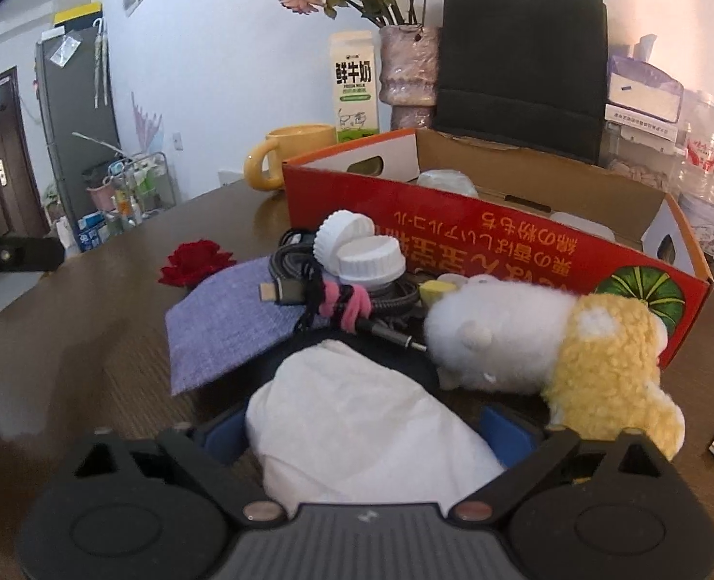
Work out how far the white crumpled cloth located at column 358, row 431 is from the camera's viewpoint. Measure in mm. 104 mm
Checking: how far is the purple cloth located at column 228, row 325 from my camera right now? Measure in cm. 18.1 cm
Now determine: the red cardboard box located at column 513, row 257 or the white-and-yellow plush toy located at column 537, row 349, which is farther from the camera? the red cardboard box
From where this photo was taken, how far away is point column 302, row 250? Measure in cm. 22.6 cm
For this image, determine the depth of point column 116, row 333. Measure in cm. 23.0 cm
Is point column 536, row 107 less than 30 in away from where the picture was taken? yes
